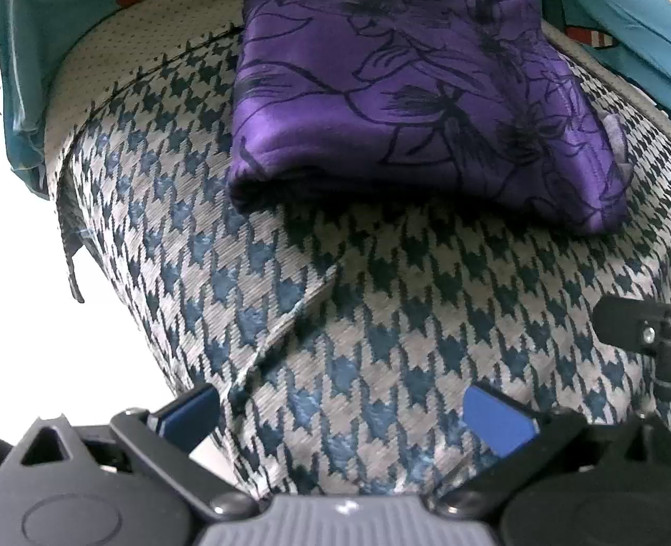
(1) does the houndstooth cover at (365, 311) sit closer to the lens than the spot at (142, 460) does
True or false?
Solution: false
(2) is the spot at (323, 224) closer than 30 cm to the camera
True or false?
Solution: true
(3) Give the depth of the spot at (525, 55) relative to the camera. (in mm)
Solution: 242 mm
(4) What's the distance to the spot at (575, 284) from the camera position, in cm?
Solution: 19.8 cm
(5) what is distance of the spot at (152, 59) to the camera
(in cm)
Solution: 23.9 cm
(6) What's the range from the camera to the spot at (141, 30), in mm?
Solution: 250 mm
